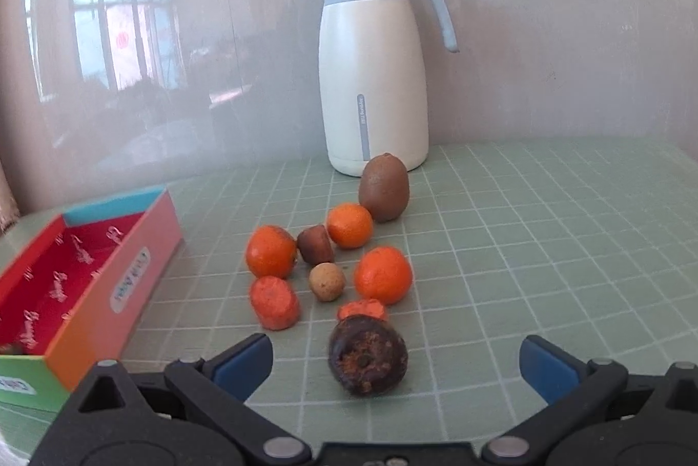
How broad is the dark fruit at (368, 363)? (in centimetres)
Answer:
4.1 centimetres
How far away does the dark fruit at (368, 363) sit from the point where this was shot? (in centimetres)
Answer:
About 18.6 centimetres from the camera.
